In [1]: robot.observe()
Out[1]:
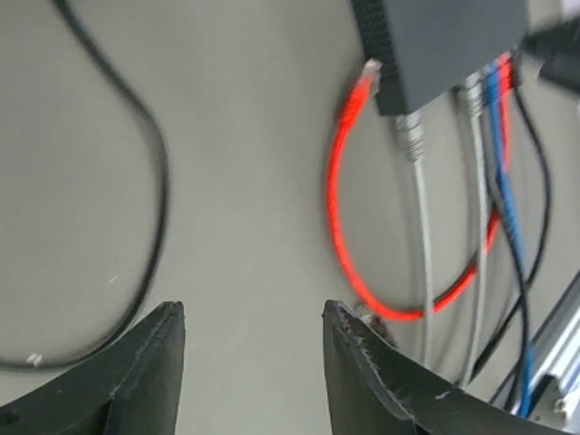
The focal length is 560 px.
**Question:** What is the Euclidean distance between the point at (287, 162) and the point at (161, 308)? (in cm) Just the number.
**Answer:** 18.8

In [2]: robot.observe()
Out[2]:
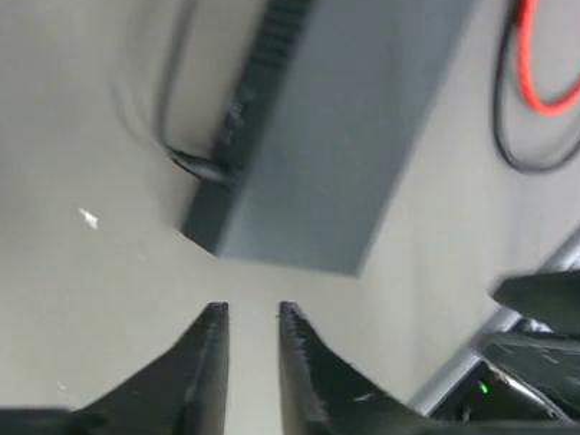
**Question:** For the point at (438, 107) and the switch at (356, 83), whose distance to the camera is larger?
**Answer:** point at (438, 107)

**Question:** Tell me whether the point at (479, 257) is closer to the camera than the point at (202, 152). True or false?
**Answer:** false

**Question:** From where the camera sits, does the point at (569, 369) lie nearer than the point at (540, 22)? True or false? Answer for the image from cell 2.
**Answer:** true

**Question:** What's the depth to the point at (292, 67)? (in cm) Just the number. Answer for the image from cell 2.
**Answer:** 20.0

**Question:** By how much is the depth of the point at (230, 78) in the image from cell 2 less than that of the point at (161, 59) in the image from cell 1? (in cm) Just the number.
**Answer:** 4.3

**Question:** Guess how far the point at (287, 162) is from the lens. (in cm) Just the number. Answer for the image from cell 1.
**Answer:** 31.5

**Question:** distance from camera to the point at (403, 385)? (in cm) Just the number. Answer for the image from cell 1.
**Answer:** 9.0

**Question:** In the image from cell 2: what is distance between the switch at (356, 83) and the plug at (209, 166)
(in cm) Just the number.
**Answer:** 6.9

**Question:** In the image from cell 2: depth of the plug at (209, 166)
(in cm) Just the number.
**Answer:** 20.6

